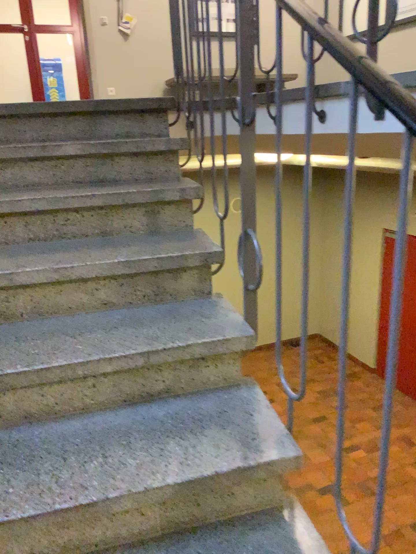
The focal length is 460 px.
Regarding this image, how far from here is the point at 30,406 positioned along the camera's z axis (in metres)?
1.20

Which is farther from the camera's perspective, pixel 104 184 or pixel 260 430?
pixel 104 184

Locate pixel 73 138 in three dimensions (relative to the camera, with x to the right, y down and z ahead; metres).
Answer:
(-0.58, -0.58, 2.00)

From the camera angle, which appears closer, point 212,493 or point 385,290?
point 385,290

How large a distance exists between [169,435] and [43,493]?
30cm

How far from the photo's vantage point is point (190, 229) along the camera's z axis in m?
1.73

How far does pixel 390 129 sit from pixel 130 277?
1076mm

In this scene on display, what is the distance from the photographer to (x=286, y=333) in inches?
59.0

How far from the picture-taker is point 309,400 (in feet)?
3.60

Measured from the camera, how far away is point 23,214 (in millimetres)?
1646

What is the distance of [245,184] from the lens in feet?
4.07

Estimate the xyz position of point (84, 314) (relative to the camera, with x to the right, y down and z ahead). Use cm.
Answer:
(-38, 13, 144)

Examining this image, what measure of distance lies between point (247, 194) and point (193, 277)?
39 centimetres

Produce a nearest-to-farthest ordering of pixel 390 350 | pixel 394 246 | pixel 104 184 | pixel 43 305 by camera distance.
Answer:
pixel 394 246, pixel 390 350, pixel 43 305, pixel 104 184

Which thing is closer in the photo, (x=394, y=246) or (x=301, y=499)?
(x=394, y=246)

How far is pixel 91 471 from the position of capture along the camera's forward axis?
100cm

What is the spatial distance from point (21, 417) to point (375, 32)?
156cm

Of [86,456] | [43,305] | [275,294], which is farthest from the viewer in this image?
[43,305]

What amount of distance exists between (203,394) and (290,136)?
126cm

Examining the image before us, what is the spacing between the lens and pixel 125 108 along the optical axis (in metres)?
2.17

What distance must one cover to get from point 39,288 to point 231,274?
62 centimetres

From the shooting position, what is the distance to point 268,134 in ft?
7.36

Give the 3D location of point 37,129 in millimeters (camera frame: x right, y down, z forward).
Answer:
(-753, -625, 2039)
